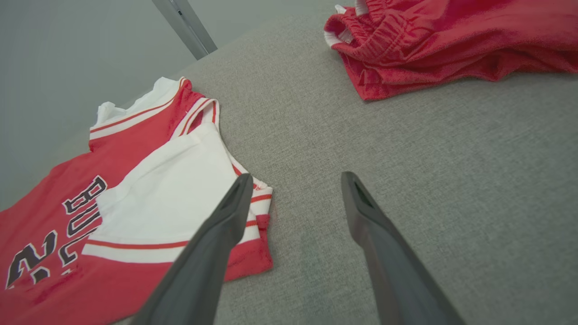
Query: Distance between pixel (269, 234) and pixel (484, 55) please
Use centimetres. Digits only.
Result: 19.1
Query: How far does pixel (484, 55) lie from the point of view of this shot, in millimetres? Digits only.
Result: 145
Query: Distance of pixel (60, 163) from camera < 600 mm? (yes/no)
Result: Yes.
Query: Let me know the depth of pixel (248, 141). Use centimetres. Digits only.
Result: 20.2
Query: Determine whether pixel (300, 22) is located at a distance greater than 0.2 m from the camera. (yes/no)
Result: Yes.
